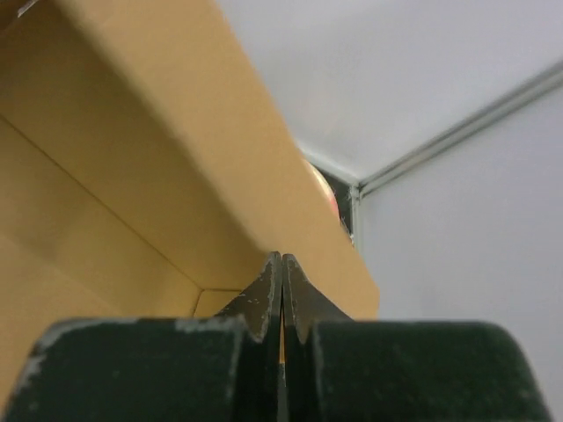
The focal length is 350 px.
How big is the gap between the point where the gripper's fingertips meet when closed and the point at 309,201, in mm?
50

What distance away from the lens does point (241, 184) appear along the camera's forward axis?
5.93 inches

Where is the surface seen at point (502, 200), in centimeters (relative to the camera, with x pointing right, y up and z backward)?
(35.1, 2.2, -55.1)

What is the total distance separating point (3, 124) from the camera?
211 mm

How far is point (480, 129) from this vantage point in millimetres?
626

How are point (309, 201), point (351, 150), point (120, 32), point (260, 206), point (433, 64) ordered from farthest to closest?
1. point (351, 150)
2. point (433, 64)
3. point (309, 201)
4. point (260, 206)
5. point (120, 32)

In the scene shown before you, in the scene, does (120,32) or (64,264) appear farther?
(64,264)

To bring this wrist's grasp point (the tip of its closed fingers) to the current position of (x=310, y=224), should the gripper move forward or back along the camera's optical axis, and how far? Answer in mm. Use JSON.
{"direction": "forward", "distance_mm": 42}

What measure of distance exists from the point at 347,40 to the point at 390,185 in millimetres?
353

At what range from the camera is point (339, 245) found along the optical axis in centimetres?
21.6

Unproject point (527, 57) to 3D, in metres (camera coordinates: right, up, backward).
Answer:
(0.377, 0.245, -0.530)

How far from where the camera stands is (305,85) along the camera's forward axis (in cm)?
60.3

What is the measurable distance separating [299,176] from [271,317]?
111 millimetres

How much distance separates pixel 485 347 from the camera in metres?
0.032

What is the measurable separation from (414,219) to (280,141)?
1.909ft

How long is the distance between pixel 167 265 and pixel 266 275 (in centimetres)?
21.4

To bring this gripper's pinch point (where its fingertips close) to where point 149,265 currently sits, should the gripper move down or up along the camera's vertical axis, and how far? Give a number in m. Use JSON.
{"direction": "down", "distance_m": 0.023}

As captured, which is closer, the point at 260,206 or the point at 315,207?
the point at 260,206

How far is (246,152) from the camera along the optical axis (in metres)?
0.152

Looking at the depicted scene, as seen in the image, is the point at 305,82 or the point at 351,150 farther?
the point at 351,150

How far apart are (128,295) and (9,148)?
13.5 centimetres

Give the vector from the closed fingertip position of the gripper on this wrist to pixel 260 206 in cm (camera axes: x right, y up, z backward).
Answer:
(-0.9, 2.3, -1.1)

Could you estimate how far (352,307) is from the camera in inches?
9.17

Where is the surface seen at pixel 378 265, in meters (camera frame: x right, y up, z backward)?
(0.196, -0.107, -0.723)

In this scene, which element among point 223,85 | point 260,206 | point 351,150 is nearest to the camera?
point 223,85

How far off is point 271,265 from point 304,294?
0.031m

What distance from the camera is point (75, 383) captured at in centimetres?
3.0
